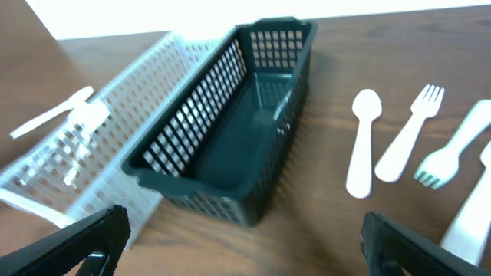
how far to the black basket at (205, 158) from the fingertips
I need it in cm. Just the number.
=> 23.2
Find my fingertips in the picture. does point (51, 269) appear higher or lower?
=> lower
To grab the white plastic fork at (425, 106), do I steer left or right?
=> right
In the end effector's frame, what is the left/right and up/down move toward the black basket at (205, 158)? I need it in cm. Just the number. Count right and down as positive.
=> (-5.0, 8.7)
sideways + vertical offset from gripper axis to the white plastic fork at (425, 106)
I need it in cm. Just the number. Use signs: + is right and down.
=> (22.1, 2.1)
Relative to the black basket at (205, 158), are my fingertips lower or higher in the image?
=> lower
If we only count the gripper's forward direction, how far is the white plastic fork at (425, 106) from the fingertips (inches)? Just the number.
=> 8.6
